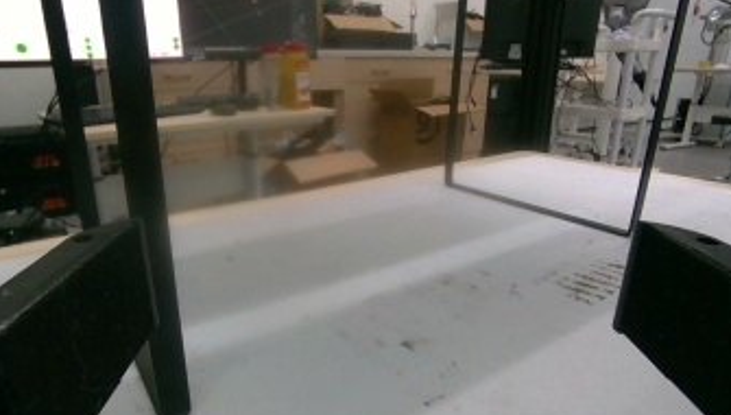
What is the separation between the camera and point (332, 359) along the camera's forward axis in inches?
8.94

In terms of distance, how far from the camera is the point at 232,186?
1.479 ft

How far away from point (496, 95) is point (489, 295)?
19.76 inches

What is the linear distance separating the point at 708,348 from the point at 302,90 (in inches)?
17.82

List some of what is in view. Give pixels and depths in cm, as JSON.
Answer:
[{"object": "black shelf leg", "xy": [142, 186], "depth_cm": 15.3}]

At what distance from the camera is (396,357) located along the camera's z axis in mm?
230

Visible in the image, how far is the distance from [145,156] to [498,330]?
195 mm

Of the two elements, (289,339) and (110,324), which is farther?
(289,339)

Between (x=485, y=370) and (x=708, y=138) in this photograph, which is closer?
(x=485, y=370)

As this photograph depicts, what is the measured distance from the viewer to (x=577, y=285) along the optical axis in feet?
1.017

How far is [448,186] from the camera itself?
21.11 inches

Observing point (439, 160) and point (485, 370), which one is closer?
point (485, 370)

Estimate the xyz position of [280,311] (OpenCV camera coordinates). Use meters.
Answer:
(-0.049, 0.060, 0.269)

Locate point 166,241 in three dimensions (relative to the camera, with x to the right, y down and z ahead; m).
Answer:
(-0.070, 0.012, 0.163)

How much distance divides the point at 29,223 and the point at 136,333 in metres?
1.563

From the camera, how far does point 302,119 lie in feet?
1.580

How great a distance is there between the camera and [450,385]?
0.694ft

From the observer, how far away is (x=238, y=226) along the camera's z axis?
40.3 centimetres
